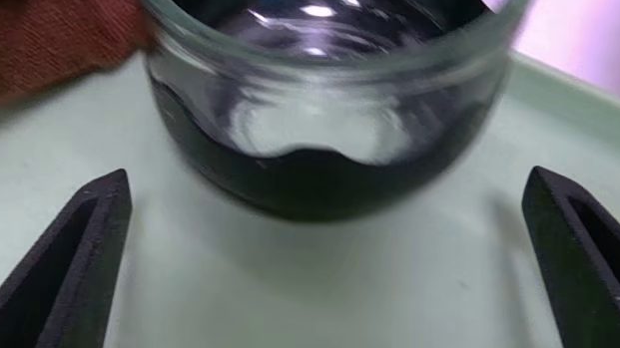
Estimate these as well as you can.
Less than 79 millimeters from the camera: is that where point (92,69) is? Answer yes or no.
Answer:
no
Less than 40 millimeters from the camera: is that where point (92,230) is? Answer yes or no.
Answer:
no
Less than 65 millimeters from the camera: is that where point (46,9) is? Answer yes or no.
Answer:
no
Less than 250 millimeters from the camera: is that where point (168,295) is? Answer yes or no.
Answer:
yes
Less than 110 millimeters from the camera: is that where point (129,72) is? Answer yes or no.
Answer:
no
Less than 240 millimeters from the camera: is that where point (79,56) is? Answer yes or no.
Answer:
yes
